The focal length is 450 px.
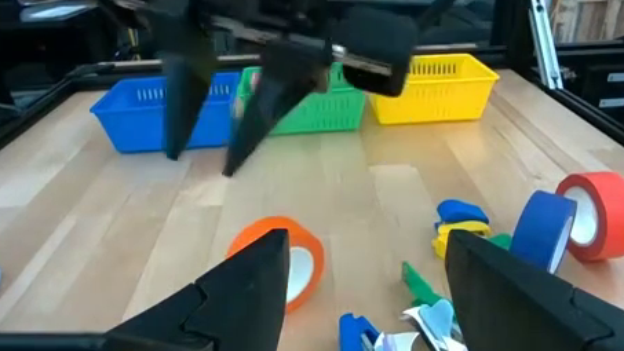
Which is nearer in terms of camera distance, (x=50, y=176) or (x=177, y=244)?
(x=177, y=244)

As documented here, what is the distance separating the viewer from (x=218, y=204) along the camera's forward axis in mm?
410

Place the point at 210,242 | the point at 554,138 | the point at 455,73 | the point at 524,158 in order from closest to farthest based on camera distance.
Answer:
the point at 210,242
the point at 524,158
the point at 554,138
the point at 455,73

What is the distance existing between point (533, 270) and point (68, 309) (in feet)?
1.02

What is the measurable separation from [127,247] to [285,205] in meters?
0.13

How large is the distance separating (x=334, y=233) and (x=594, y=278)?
0.19 m

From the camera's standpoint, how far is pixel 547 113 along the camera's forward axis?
0.56 m

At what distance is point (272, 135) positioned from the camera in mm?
532

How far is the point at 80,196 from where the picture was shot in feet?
1.43

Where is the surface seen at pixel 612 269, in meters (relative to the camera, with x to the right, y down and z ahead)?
(0.208, 0.065, 0.301)

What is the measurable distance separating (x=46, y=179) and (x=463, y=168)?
0.43 metres

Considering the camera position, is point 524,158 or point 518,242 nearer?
point 518,242

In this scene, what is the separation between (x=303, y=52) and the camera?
226 millimetres

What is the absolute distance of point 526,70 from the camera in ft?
2.31

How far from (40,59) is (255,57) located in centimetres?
190.6

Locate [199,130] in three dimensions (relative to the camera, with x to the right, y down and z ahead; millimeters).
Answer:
(-125, -51, 499)

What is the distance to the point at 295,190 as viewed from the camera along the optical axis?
42.4 centimetres

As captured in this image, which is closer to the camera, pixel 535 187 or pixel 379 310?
pixel 379 310

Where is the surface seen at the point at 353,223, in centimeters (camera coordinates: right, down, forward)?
(3.5, 4.0, 37.2)

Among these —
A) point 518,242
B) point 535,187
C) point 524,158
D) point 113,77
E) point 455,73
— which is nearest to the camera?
point 518,242

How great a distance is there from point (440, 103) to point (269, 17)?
0.34 meters

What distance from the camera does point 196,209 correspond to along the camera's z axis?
0.40 meters

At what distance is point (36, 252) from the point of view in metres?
0.36
